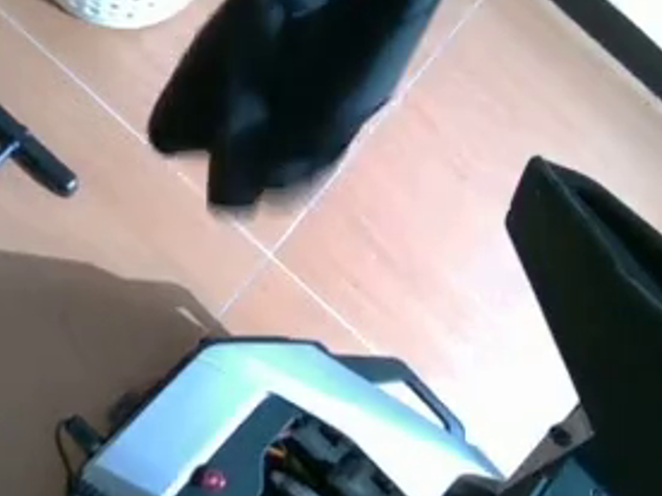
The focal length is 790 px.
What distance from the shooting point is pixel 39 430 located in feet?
3.699

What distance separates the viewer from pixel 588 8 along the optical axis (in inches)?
65.38

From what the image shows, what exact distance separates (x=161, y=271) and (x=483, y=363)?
0.592m

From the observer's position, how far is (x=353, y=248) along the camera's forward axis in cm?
140.3

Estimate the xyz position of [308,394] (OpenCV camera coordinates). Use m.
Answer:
(-0.035, 0.193, 1.057)

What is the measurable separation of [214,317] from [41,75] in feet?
1.627

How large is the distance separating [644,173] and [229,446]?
1093 millimetres

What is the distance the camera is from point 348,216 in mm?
1411

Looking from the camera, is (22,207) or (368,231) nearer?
(22,207)

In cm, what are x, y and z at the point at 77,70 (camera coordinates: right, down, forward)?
(-42.6, -30.1, 125.8)

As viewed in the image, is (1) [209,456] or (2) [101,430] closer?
(1) [209,456]

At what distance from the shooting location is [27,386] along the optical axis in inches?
44.58

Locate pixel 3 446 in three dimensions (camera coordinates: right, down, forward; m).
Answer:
(-0.486, 0.299, 1.102)

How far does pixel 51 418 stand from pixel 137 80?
1.900ft

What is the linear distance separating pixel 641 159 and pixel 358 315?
713 mm

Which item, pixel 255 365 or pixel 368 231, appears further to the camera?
pixel 368 231

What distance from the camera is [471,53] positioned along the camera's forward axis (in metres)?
1.592

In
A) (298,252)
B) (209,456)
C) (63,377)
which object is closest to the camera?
(209,456)

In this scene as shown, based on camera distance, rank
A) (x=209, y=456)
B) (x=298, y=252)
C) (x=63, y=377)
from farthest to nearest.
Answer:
(x=298, y=252) → (x=63, y=377) → (x=209, y=456)

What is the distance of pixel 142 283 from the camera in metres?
1.235

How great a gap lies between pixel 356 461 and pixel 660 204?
3.005 ft

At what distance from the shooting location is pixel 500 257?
1.518 m

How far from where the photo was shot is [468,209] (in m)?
1.513
